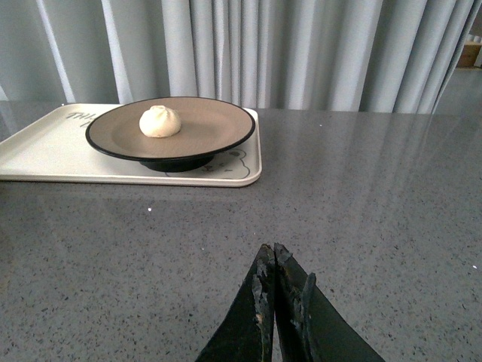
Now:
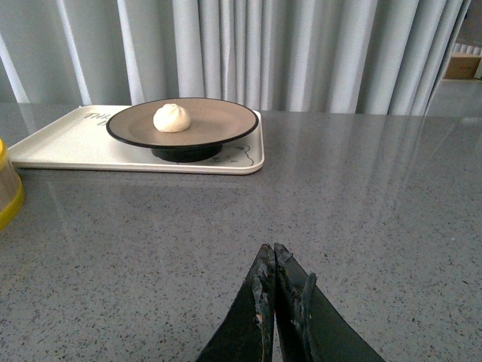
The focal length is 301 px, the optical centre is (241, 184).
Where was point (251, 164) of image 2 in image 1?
[247, 173]
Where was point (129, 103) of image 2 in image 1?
[117, 101]
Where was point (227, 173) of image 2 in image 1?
[221, 186]
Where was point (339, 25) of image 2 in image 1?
[342, 16]
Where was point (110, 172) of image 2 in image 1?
[90, 184]
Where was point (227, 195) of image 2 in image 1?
[221, 213]
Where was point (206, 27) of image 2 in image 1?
[198, 19]
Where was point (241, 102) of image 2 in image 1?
[236, 100]
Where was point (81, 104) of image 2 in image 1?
[64, 102]
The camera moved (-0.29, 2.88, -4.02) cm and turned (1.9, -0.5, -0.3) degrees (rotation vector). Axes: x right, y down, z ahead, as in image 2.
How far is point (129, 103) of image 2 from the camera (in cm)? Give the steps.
In image 1: (117, 101)
Lens distortion: small
Corrected for the turn = (117, 101) rotated by (-1.9, 0.5, 0.3) degrees = (122, 111)
Disparity in y = 111 - 103 = 8 px, too small to triangulate
Estimated depth: about 71.8 cm
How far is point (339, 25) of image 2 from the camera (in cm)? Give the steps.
In image 1: (342, 16)
Lens distortion: small
Corrected for the turn = (342, 16) rotated by (-1.9, 0.5, 0.3) degrees = (344, 29)
Disparity in x = 344 - 339 = 5 px, too small to triangulate
Estimated depth: about 61.8 cm
